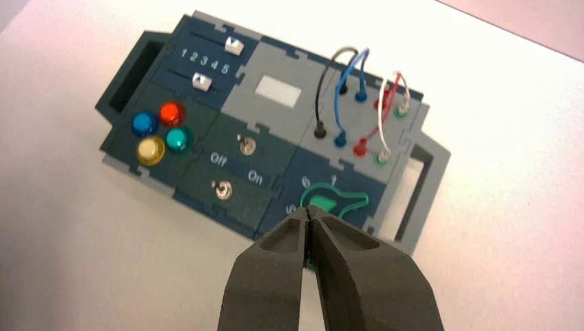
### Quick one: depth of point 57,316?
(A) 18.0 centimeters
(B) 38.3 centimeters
B

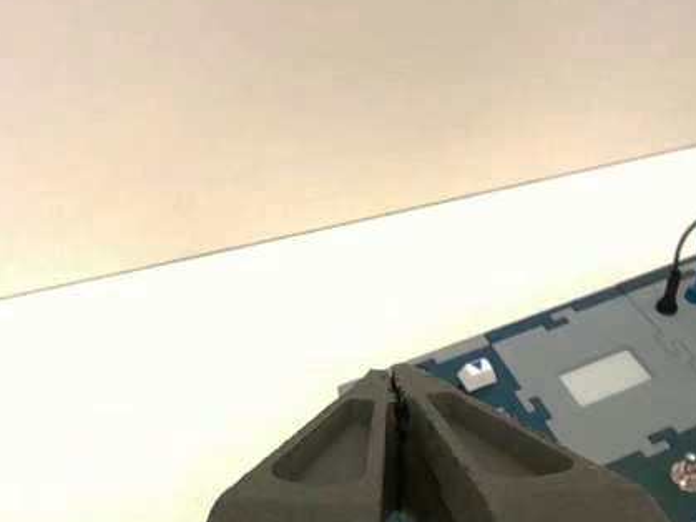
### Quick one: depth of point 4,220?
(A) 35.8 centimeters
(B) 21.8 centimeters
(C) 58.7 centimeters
C

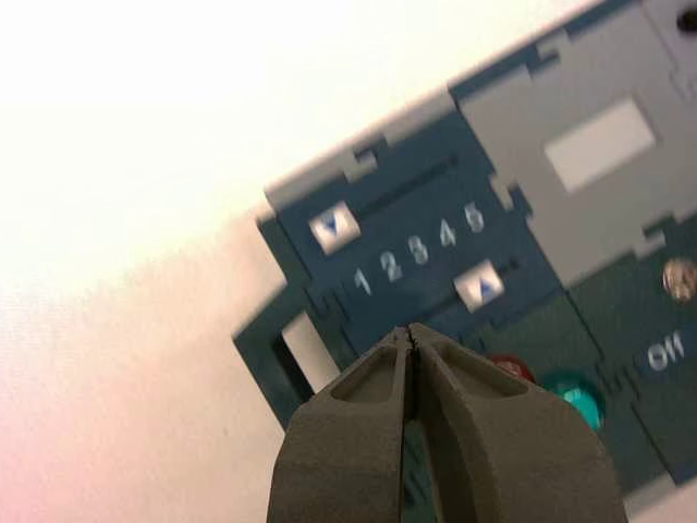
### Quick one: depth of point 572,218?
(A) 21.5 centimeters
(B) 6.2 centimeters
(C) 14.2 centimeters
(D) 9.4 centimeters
A

